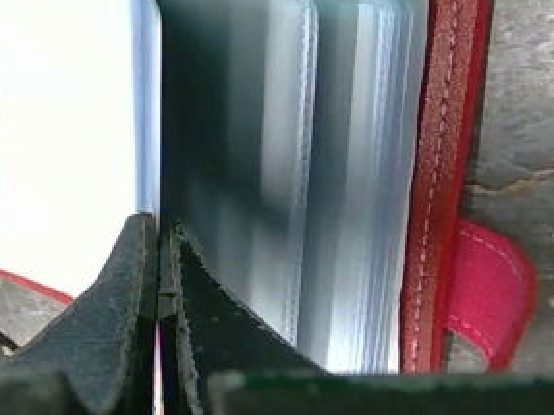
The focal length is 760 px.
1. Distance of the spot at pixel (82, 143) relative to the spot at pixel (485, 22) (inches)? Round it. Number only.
4
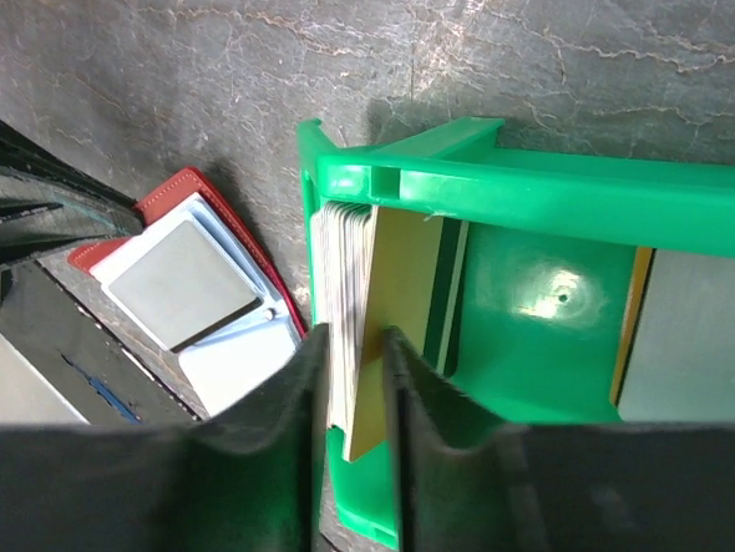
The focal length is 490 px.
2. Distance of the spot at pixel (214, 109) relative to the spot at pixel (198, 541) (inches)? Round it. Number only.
8
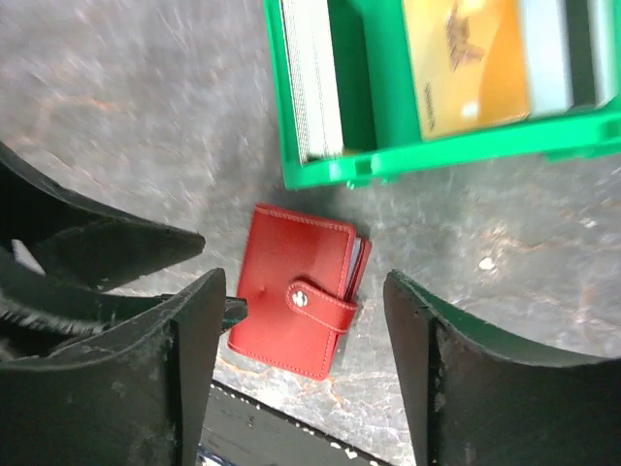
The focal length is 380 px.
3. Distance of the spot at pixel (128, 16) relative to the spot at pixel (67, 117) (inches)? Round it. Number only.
4
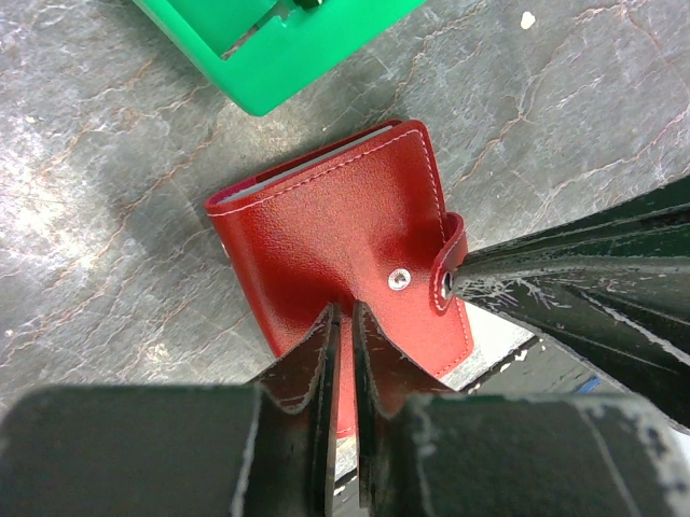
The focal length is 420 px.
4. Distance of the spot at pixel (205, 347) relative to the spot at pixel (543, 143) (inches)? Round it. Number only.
7
